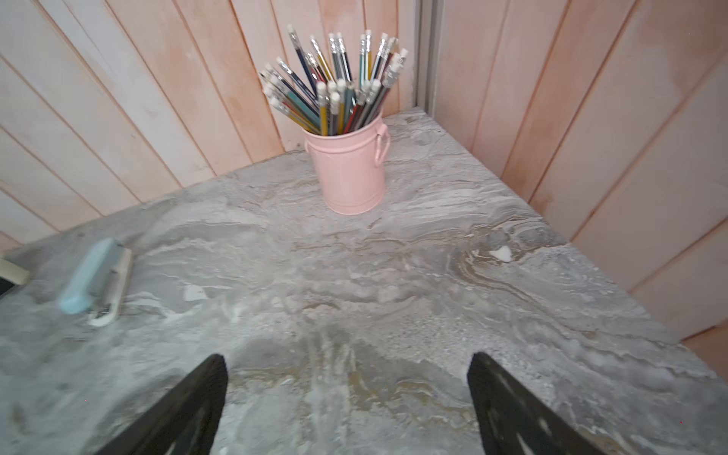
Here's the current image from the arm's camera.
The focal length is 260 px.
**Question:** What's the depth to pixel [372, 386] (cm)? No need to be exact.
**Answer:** 22 cm.

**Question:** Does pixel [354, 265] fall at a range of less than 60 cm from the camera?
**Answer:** Yes.

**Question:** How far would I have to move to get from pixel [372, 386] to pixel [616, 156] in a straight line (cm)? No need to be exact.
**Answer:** 31 cm.

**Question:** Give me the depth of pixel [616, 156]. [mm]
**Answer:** 245 mm.

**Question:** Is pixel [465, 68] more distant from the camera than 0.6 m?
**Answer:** No.

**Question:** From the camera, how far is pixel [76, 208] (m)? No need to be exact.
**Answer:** 0.43 m.

